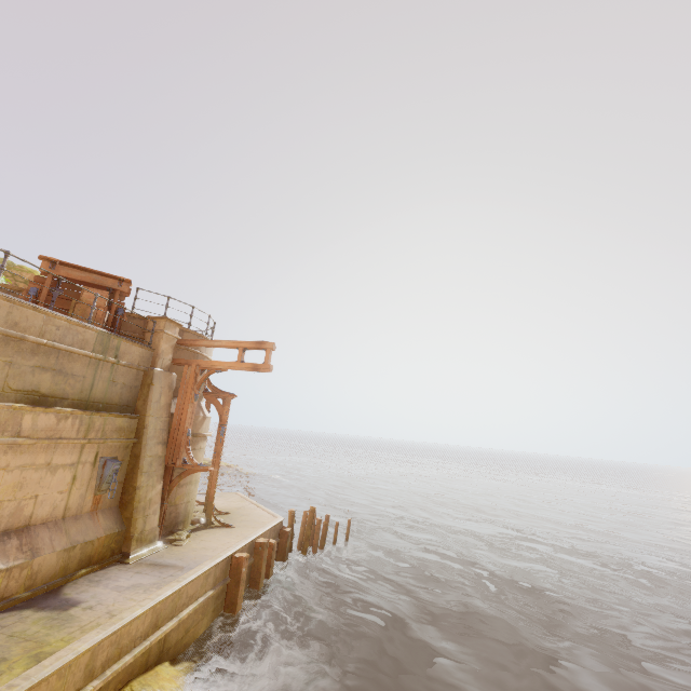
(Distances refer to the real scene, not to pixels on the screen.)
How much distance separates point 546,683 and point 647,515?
45.9 metres

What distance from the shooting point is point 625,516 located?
3953cm

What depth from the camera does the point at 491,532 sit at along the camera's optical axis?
86.2 ft

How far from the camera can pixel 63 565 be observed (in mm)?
7836

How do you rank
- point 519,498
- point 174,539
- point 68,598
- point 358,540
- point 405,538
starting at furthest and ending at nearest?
point 519,498 > point 405,538 > point 358,540 > point 174,539 > point 68,598

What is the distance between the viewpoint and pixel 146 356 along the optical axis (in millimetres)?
10844

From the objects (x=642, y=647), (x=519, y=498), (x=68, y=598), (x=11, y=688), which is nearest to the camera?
(x=11, y=688)

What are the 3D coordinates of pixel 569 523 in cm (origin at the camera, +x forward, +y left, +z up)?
(3278, -2126, -1685)

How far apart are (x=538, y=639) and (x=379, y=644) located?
5770 millimetres

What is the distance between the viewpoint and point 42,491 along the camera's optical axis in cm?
772

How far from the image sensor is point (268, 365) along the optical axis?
11.5m

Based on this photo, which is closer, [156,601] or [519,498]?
[156,601]

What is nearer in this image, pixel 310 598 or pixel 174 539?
pixel 174 539

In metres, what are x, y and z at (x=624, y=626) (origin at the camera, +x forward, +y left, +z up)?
(13.48, -10.89, -10.97)

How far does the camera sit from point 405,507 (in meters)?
32.6

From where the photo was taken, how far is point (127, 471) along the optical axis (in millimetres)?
10016

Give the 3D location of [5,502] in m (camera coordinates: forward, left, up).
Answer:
(7.02, 6.90, -3.19)

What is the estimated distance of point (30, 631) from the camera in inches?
239

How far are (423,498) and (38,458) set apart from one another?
125 ft

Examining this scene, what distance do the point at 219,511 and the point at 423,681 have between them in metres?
9.54

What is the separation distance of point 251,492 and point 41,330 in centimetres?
2900

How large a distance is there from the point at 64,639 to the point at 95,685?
925mm

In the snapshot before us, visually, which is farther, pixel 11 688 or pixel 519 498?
pixel 519 498
